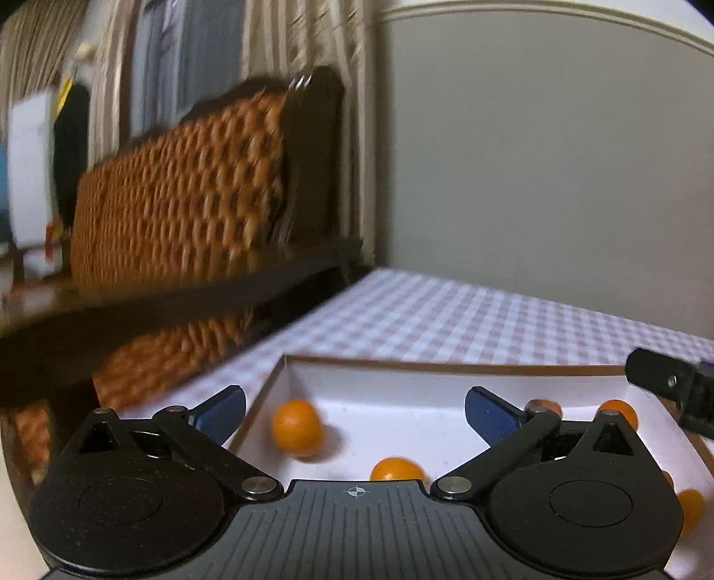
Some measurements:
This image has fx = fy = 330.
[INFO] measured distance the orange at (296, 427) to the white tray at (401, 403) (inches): 4
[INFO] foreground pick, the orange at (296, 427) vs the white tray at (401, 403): orange
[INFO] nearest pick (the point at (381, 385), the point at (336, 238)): point at (381, 385)
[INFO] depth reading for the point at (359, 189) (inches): 23
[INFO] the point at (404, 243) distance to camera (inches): 25
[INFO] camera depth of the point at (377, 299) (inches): 20
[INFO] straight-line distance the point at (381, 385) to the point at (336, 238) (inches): 14
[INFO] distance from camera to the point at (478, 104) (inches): 19
